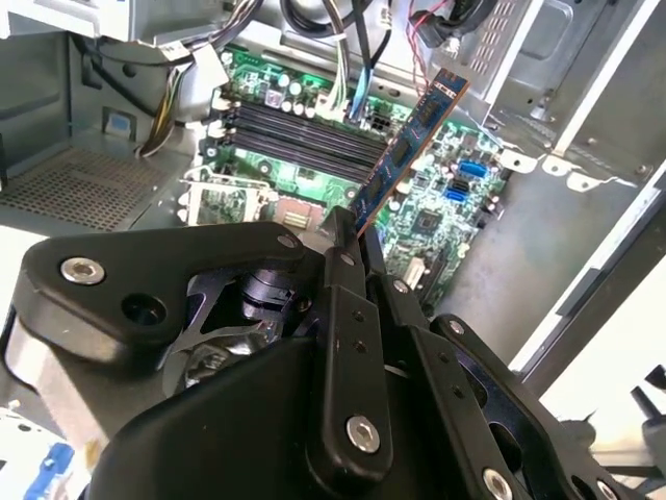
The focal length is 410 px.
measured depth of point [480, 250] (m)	0.359
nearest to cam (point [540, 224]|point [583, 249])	point [583, 249]
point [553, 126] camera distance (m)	0.291
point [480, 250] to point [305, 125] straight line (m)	0.183
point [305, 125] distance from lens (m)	0.313
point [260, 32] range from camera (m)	0.290
